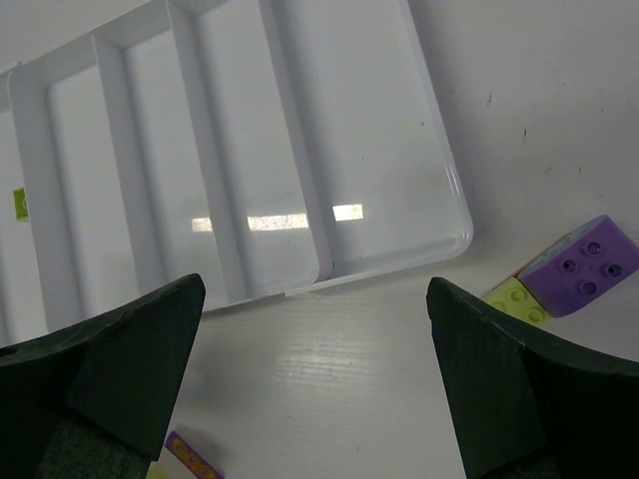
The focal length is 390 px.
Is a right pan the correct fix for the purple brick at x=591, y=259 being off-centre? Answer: yes
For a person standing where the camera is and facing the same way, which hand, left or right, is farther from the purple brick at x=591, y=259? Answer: left
